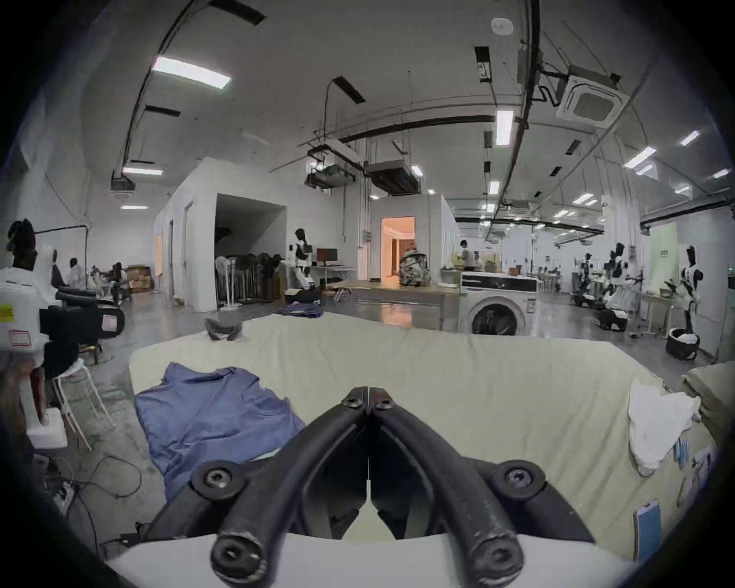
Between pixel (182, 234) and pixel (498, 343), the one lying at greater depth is pixel (182, 234).
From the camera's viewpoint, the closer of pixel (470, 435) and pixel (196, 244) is pixel (470, 435).
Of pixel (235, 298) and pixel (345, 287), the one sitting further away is pixel (235, 298).
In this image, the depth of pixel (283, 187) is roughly 4.88m.
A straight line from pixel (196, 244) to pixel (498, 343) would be 4.72m long.
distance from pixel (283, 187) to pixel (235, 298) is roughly 3.00m
